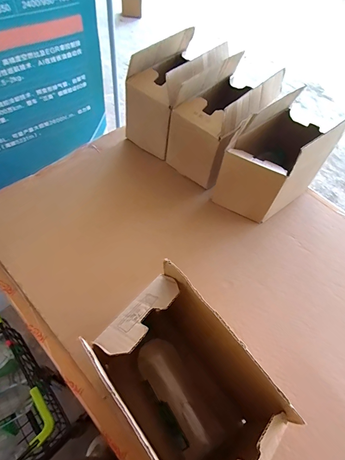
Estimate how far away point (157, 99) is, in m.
0.655
